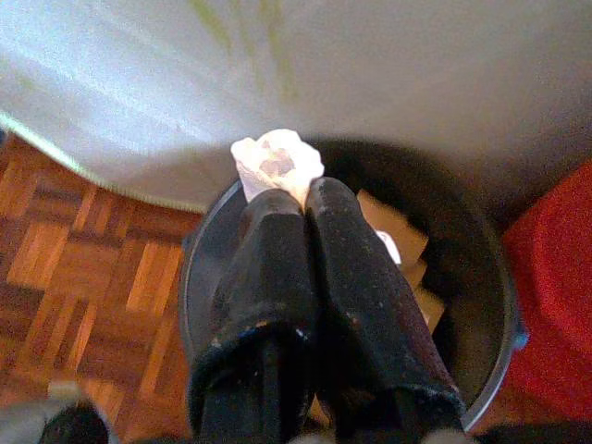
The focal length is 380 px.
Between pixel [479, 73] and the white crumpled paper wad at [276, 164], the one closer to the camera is the white crumpled paper wad at [276, 164].
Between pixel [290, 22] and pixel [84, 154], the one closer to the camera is pixel [290, 22].
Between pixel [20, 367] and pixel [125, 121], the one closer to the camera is pixel [125, 121].
